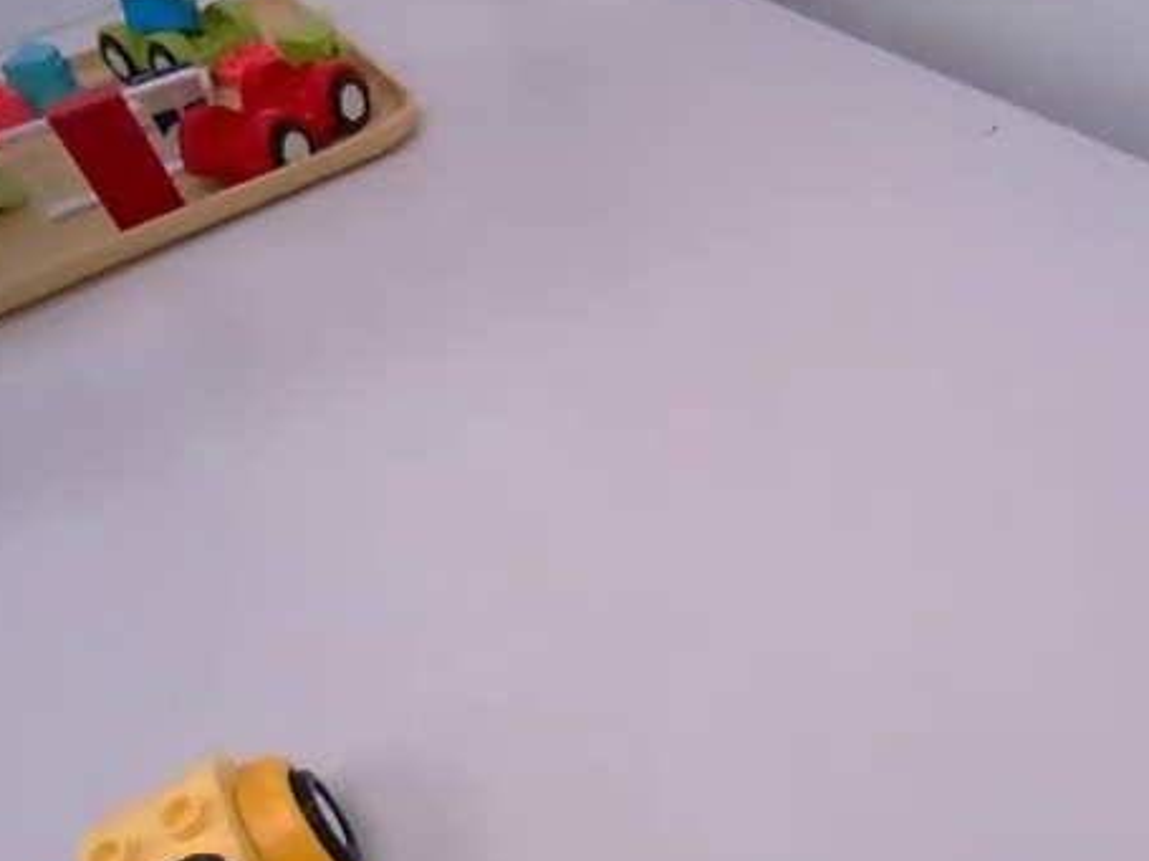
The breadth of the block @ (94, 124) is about 3.1 cm.
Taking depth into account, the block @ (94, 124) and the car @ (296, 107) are 9.1 cm apart.
